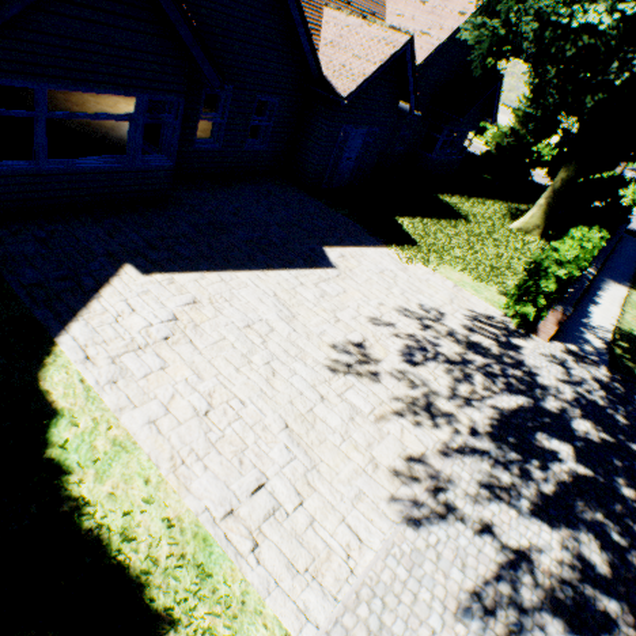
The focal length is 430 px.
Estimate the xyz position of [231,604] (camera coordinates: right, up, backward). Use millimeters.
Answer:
(-880, -2859, -4376)

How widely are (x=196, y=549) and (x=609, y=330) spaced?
528 inches

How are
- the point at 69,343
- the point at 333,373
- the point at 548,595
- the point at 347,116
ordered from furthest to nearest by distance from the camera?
1. the point at 347,116
2. the point at 333,373
3. the point at 69,343
4. the point at 548,595

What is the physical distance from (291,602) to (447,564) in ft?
6.90

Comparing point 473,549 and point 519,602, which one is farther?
point 473,549

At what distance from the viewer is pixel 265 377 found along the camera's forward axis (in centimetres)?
710

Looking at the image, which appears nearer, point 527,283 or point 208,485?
point 208,485

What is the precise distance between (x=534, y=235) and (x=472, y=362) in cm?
1290

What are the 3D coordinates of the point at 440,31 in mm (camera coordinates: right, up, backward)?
(5029, 11865, -18107)

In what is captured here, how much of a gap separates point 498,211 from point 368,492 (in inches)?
752

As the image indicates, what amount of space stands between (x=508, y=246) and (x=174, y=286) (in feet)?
45.4

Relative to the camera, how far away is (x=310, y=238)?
12.1 meters

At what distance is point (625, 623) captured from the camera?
19.0 ft

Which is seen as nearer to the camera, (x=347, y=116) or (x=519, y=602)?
(x=519, y=602)

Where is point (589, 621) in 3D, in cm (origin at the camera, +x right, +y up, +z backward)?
(325, -367, -560)

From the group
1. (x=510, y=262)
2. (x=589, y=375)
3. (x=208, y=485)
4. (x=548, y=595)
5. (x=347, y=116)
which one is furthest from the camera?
(x=510, y=262)

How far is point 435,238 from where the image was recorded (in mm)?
15326

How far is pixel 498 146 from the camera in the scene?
25.8m

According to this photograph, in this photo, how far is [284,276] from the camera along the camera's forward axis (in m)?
9.92

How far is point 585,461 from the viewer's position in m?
8.09

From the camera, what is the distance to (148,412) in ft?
19.0

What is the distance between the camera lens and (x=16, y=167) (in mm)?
7744

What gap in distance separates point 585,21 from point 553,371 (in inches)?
394
